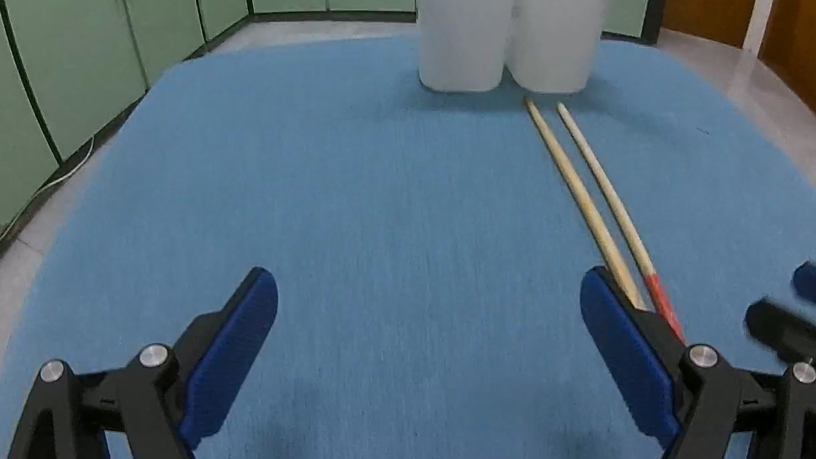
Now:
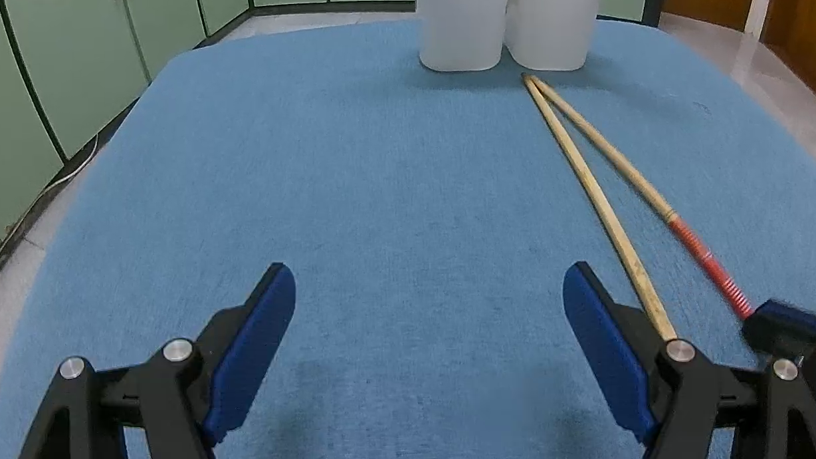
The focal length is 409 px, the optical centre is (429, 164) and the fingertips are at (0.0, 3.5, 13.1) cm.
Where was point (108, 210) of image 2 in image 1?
[103, 219]
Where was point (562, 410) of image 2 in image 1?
[560, 430]
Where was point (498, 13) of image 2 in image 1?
[500, 34]
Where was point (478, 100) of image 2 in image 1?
[477, 122]
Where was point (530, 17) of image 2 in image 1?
[533, 39]
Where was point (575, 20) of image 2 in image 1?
[577, 42]
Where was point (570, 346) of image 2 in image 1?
[572, 366]
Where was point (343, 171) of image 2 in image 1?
[338, 193]
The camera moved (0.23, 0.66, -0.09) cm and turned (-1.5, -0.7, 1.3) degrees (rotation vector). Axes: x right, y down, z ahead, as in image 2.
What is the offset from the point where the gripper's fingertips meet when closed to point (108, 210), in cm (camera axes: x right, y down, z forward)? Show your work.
Match in image 1: (103, 219)
Lens distortion: too large to triangulate
Depth by eye ≈ 19.7 cm
Right of the camera ≈ -20.1 cm
Down from the camera ≈ 2.9 cm
Offset = (right, down, depth) − fingertips = (-20.1, 2.9, 19.7) − (0.0, 3.5, 13.1) = (-20.1, -0.6, 6.6) cm
Is that point where the fingertips would close? no
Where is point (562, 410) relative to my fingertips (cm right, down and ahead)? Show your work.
Match in image 1: (560, 430)
Lens distortion: too large to triangulate
Depth by eye ≈ 12.1 cm
Right of the camera ≈ 4.7 cm
Down from the camera ≈ 8.7 cm
Offset = (right, down, depth) − fingertips = (4.7, 8.7, 12.1) − (0.0, 3.5, 13.1) = (4.7, 5.2, -1.0) cm
Is that point where the fingertips would close? no
